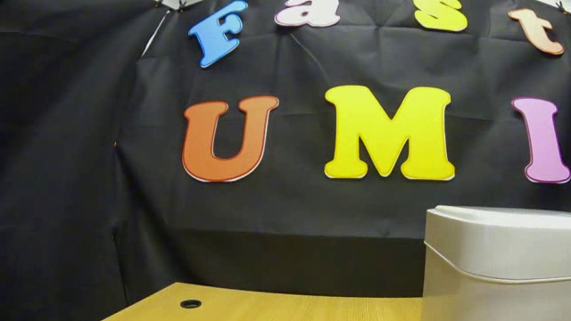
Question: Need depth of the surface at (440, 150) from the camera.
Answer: 0.682 metres

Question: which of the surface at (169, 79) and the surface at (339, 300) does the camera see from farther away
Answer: The surface at (169, 79)

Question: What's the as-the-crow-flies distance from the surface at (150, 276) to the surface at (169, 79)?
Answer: 0.754 metres

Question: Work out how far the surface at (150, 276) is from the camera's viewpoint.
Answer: 0.780 metres

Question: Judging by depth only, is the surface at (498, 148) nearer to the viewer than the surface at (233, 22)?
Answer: Yes

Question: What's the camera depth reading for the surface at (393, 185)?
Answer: 0.695 metres

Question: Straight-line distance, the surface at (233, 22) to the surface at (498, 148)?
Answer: 0.995 metres

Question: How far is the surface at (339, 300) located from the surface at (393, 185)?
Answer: 0.367 metres

